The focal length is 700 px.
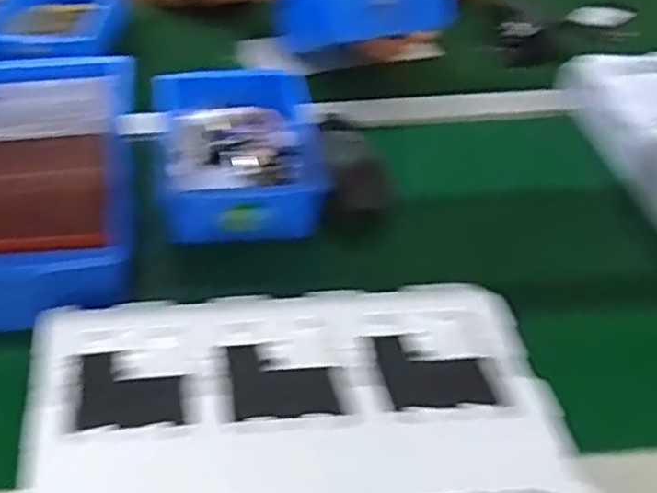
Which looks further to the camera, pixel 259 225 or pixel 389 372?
pixel 259 225

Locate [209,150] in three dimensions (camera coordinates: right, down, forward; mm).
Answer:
(-119, -92, 669)

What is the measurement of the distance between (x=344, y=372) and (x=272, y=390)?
4.9cm

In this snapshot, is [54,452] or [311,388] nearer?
[54,452]

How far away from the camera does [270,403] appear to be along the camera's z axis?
17.56 inches

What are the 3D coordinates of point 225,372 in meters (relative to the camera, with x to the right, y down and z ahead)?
(-0.071, 0.084, 0.457)

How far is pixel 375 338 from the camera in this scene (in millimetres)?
495

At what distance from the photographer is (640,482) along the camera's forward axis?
47.5 centimetres

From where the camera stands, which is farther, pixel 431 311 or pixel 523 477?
pixel 431 311

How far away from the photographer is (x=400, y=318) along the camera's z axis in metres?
0.511

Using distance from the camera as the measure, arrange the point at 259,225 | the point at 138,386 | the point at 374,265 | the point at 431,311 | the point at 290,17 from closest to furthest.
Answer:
the point at 138,386, the point at 431,311, the point at 259,225, the point at 374,265, the point at 290,17

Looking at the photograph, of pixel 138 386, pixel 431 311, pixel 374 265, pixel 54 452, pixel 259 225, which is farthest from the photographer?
pixel 374 265

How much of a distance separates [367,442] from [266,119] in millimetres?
381

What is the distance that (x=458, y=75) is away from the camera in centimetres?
90.7

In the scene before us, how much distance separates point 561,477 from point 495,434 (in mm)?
41

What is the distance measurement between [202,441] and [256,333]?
96 mm

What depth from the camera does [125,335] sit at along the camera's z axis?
1.535 feet

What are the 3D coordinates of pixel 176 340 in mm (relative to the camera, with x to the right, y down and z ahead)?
(-108, 66, 470)

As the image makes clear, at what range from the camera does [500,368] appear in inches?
19.28

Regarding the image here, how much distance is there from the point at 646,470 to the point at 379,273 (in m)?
0.302

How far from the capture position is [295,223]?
60.3 cm

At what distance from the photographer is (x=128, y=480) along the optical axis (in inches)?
15.13

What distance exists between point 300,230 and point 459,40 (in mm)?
423
